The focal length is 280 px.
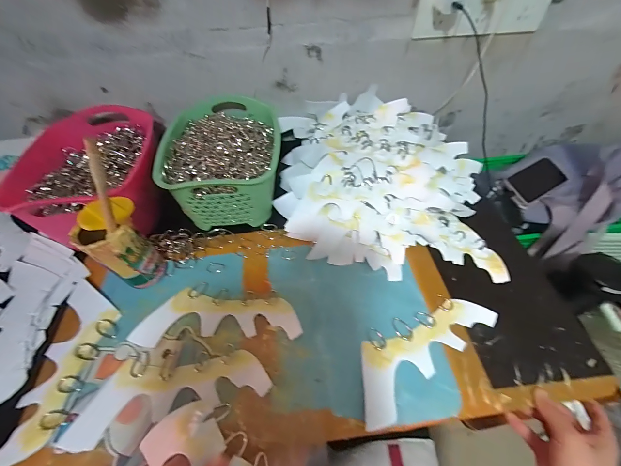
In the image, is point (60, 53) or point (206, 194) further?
point (60, 53)

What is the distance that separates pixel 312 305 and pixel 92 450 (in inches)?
11.85

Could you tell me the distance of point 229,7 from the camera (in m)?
0.480

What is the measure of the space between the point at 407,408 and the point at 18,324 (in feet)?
1.767

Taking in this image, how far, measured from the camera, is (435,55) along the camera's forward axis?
0.583m

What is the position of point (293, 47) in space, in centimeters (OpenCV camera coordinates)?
(-3.3, -35.5, 54.2)

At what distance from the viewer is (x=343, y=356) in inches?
15.07

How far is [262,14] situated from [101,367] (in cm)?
60.0

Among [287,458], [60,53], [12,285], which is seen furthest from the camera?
[60,53]

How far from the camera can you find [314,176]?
1.678 ft

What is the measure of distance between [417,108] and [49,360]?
0.806 m

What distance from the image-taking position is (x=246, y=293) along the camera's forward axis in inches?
17.23

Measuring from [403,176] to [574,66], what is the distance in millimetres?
570

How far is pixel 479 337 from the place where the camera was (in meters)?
0.395

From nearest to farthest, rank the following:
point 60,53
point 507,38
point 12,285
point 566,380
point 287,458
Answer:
point 287,458, point 566,380, point 12,285, point 60,53, point 507,38

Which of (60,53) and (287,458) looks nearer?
(287,458)

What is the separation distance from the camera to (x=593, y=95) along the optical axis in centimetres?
71.3

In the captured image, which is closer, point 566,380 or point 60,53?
point 566,380

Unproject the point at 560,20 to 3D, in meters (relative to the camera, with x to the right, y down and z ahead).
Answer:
(0.501, -0.428, 0.569)

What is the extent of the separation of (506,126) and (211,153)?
2.481ft

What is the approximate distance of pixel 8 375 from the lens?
0.366 meters

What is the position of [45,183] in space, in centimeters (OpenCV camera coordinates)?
(-43.1, -8.0, 46.1)

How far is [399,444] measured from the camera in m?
0.389
